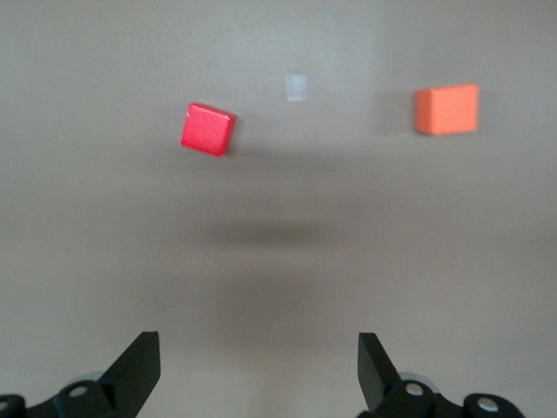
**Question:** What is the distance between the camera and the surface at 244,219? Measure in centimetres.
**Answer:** Looks like 46.4 cm.

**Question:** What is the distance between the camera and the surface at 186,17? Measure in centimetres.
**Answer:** Looks like 38.7 cm.

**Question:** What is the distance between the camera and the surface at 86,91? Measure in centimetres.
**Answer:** Looks like 41.0 cm.

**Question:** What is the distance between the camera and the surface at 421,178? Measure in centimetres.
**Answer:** Looks like 45.0 cm.

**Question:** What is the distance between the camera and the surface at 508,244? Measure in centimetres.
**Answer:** Looks like 48.1 cm.

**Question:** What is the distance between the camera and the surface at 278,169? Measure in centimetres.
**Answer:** Looks like 44.4 cm.

